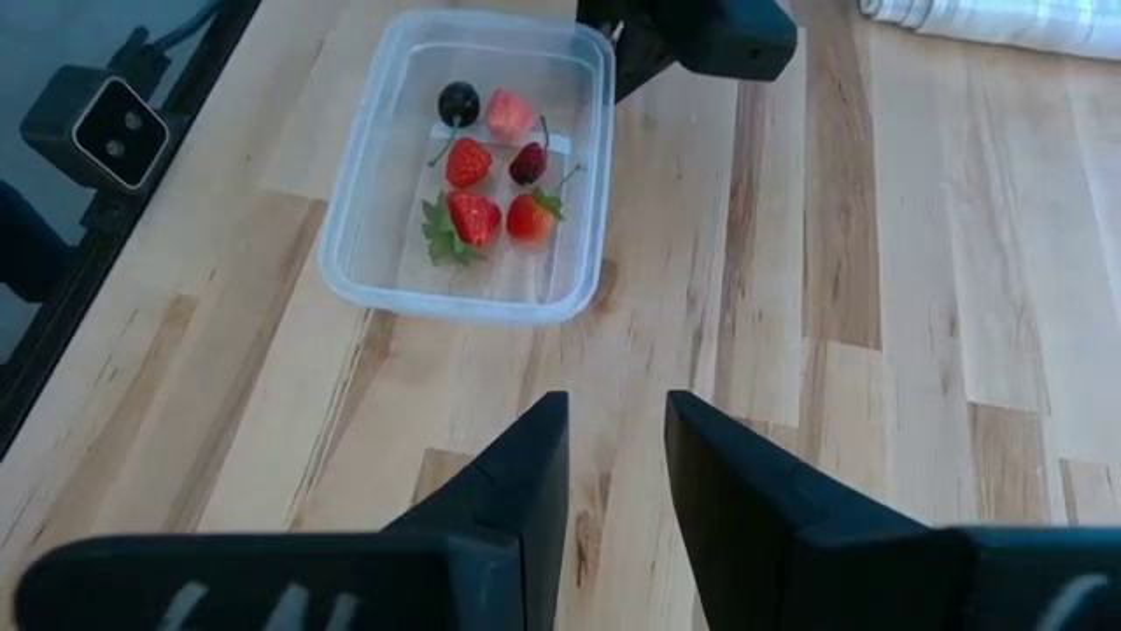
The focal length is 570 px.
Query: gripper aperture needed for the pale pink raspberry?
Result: ~28 millimetres
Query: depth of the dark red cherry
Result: ~305 millimetres
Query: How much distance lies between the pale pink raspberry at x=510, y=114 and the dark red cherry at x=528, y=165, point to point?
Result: ~36 millimetres
